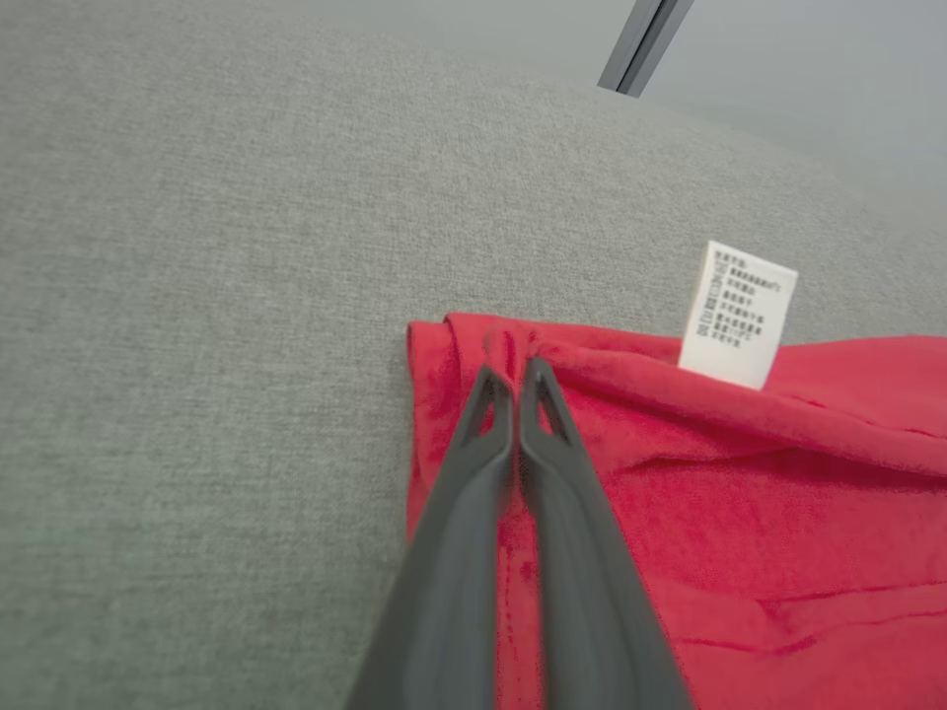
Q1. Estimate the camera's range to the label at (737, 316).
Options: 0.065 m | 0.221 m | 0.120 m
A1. 0.120 m

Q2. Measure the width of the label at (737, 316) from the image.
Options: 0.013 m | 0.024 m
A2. 0.024 m

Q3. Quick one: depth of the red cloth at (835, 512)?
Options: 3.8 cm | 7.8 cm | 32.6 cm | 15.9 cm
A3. 15.9 cm

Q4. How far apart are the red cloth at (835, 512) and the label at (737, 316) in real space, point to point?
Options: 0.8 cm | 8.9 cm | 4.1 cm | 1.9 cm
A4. 8.9 cm

